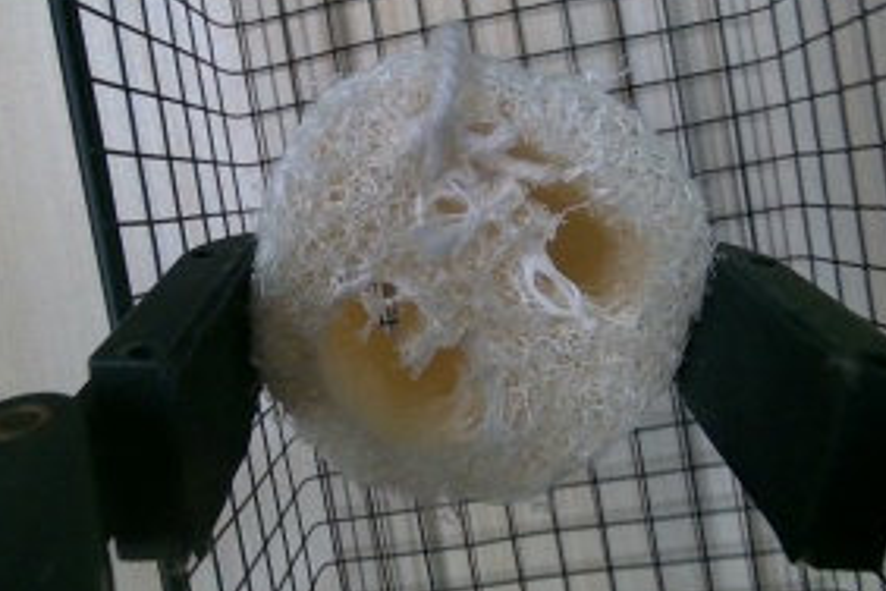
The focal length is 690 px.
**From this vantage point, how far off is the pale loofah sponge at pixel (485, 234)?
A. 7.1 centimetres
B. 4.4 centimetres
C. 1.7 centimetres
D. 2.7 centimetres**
A

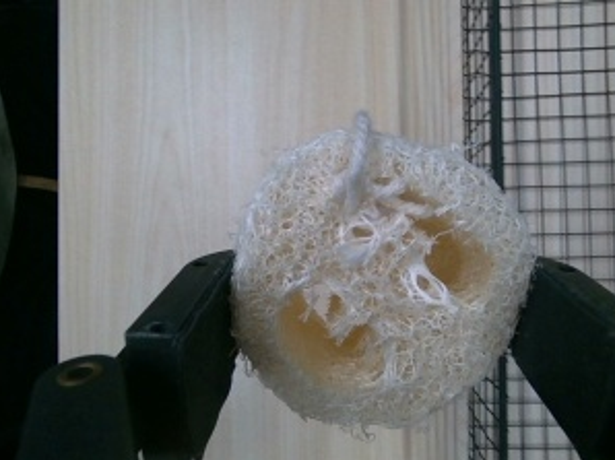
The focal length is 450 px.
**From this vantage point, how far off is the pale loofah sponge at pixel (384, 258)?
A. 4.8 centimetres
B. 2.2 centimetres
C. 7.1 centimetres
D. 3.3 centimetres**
C

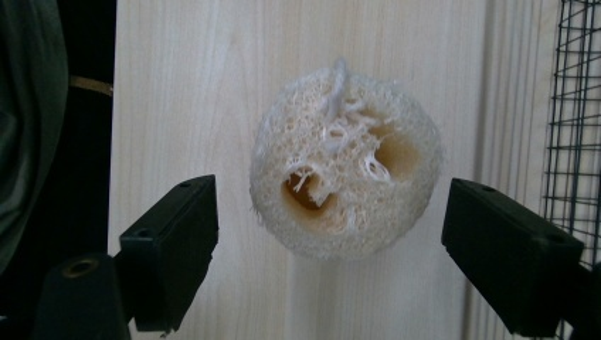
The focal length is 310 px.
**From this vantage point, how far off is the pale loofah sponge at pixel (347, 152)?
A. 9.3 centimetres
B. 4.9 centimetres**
A

